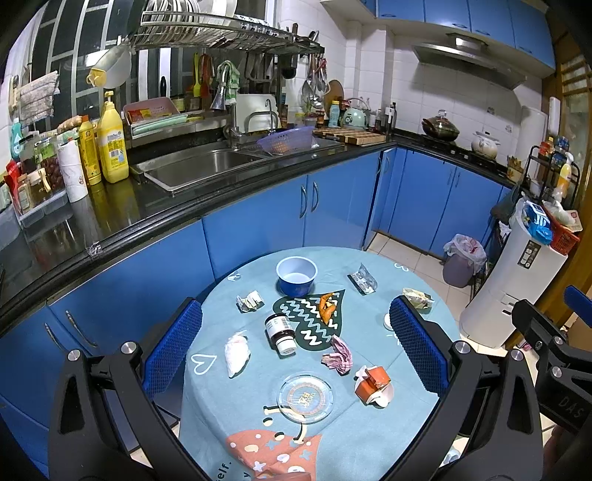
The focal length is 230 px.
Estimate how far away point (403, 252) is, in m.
1.62
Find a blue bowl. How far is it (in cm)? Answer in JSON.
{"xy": [296, 276], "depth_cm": 50.9}
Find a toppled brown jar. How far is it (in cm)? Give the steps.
Position in the image: (279, 329)
Edges: (268, 340), (294, 330)
Size in the image = sqrt((294 - 268)^2 + (340 - 330)^2) = 28 px
Physical size ≈ 4.5 cm
Distance from the camera = focal length * physical size / size in the image = 230 * 4.5 / 28 = 37.0 cm
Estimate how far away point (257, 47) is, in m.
0.71
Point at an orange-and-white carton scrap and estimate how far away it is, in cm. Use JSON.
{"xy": [372, 381], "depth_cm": 28.2}
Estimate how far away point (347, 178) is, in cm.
93.8
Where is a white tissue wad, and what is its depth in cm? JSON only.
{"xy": [236, 354], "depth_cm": 32.5}
